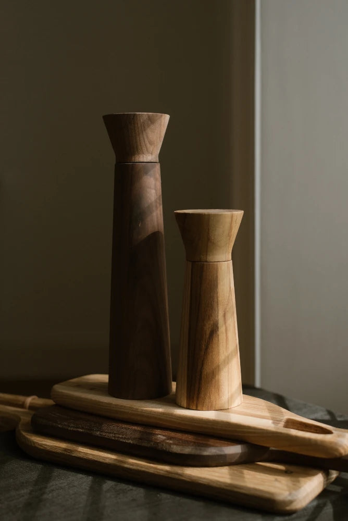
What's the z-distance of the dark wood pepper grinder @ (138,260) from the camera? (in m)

About 0.972 metres.

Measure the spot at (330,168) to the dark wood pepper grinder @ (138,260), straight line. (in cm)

About 38.8 centimetres.

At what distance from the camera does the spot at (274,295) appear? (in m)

About 1.299 metres.

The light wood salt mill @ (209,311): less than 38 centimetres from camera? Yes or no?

No.

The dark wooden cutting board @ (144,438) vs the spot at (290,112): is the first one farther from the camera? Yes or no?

No.

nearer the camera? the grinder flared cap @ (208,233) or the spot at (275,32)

The grinder flared cap @ (208,233).

